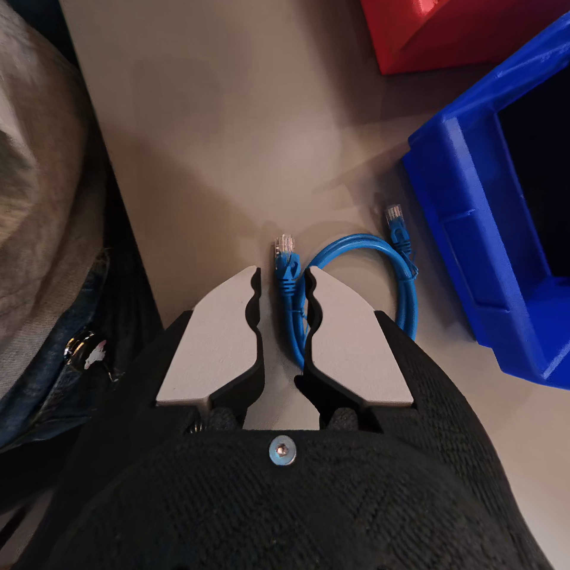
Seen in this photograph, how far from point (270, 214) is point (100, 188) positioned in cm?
14.8

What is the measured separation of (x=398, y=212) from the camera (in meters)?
0.187

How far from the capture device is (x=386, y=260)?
19.5cm

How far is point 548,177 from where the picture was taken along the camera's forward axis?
22.5cm

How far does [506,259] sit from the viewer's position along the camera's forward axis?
16.4cm

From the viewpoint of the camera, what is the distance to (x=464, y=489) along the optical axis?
0.150ft

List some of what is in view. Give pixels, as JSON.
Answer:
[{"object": "coiled blue ethernet cord", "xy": [364, 243]}]

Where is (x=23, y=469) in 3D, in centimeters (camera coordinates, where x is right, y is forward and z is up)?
(-30.8, 28.1, -21.7)

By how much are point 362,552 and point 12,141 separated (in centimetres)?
14.7

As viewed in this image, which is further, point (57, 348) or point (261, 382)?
point (57, 348)

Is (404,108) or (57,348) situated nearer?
(57,348)

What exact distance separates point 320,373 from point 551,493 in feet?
1.335

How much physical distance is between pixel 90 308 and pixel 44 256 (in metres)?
0.061

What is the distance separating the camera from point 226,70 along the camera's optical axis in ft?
0.503

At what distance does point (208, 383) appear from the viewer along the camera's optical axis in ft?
0.221

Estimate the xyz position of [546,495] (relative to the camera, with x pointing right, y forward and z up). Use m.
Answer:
(0.288, 0.264, -0.233)

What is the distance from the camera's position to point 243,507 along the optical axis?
4.2cm

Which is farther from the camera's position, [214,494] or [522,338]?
[522,338]
